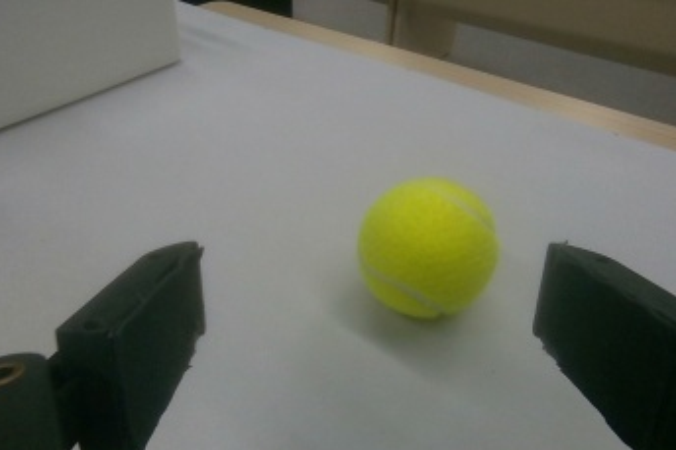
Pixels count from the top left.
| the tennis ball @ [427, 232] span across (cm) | 6.3 |
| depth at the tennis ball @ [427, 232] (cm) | 18.3 |
